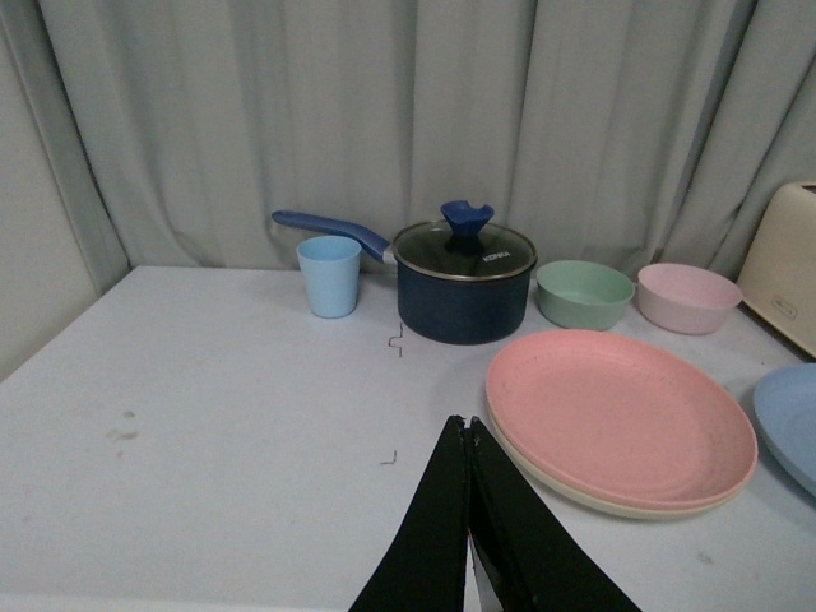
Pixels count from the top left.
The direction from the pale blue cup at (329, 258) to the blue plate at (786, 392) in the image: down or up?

down

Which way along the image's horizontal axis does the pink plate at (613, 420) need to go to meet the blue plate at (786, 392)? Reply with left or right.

right

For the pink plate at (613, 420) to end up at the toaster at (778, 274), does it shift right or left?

right

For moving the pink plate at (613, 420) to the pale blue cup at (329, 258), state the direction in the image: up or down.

up

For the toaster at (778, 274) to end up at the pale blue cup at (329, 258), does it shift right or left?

left

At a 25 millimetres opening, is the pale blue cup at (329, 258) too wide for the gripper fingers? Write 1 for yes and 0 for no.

1

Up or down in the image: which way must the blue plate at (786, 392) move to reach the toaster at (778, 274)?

up

